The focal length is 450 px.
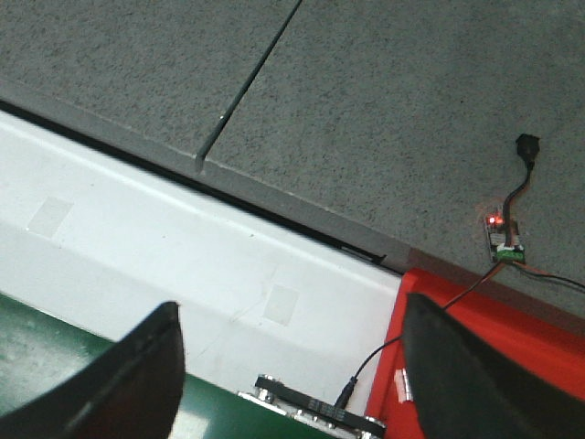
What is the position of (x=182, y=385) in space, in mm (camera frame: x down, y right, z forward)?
(43, -26, 111)

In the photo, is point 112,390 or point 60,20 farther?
point 60,20

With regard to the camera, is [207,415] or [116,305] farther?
[116,305]

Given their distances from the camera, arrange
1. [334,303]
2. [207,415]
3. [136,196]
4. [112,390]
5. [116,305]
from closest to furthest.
[112,390], [207,415], [116,305], [334,303], [136,196]

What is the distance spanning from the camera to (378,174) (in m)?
0.481

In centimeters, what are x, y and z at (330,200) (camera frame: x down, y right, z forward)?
(-0.8, 4.2, 45.7)

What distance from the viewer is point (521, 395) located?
70mm

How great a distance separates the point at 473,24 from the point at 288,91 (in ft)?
0.980

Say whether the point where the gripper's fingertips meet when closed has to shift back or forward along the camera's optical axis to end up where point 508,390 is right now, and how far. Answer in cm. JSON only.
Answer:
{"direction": "back", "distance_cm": 4.5}

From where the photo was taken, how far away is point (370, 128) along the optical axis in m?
0.509

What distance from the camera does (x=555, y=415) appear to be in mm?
63

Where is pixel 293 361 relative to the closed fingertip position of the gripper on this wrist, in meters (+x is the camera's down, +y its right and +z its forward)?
(0.125, 0.001, 0.347)

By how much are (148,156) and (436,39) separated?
0.398m

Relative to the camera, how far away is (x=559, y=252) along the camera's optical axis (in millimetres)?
463

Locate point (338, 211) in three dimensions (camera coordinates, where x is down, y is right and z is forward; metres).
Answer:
(0.003, 0.049, 0.452)

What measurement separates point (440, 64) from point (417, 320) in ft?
1.778

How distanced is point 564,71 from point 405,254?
1.191 ft

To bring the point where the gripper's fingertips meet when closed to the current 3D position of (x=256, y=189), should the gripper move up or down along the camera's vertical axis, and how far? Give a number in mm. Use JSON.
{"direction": "up", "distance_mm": 52}

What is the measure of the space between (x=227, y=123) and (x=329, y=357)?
0.884 feet

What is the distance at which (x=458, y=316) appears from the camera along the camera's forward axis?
0.511 meters

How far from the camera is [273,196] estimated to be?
468mm

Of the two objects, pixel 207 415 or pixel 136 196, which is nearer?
pixel 207 415

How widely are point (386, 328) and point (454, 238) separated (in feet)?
0.411

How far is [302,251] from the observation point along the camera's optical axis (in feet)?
1.736

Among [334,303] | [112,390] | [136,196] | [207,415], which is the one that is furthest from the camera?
[136,196]

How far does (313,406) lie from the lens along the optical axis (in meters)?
0.389

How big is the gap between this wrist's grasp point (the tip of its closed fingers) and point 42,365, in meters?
0.343
